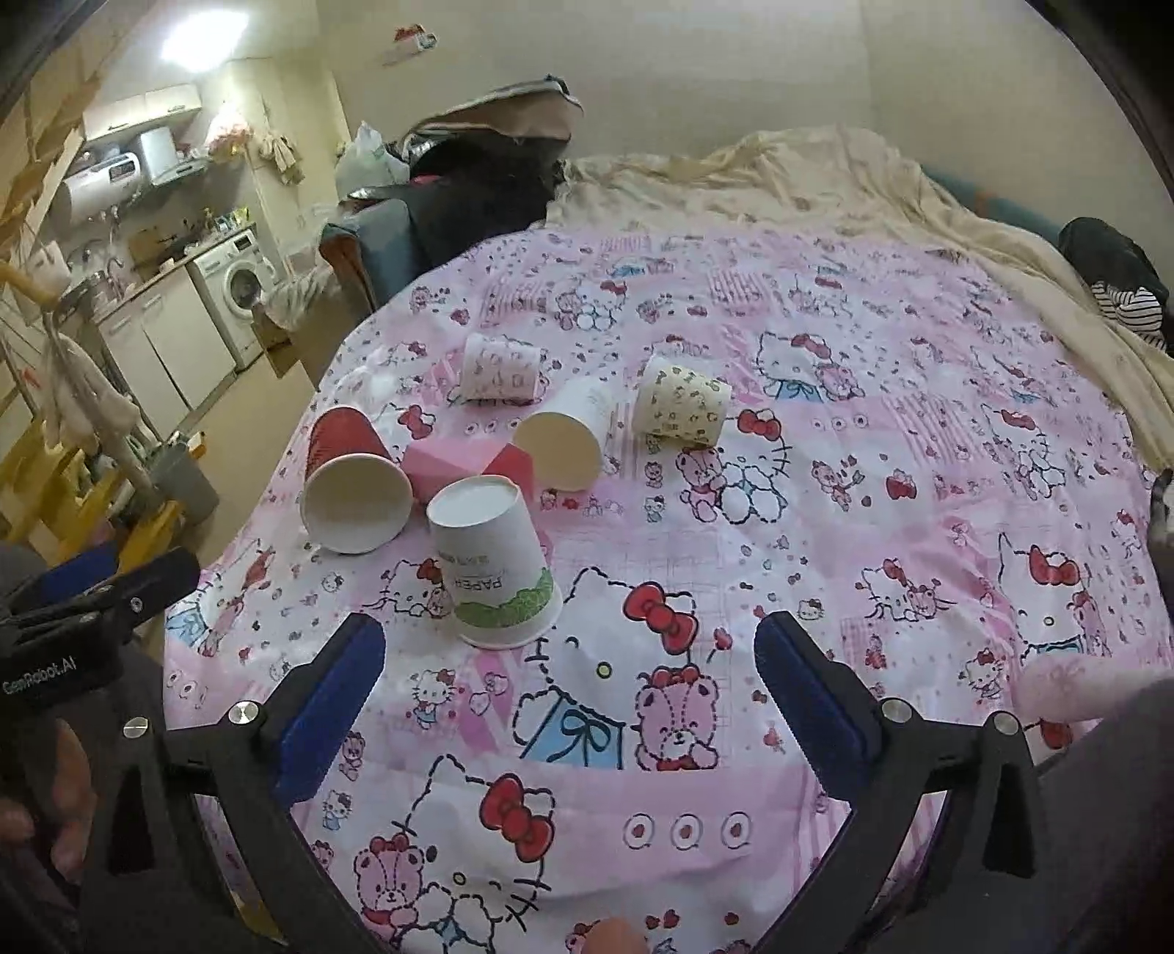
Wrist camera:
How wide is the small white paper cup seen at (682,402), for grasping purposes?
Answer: Approximately 2.8 inches.
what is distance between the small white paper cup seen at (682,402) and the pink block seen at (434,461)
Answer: Approximately 7.7 inches.
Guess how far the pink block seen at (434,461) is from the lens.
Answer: Approximately 12.7 inches.
